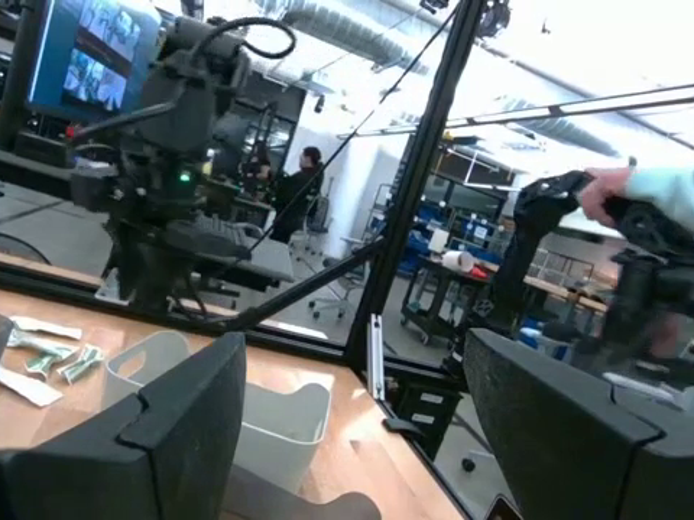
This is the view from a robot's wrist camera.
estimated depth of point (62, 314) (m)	0.6
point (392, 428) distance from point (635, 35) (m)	4.3
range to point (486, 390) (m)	0.1
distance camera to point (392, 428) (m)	0.6
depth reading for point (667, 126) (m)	5.0
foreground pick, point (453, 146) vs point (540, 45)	point (540, 45)
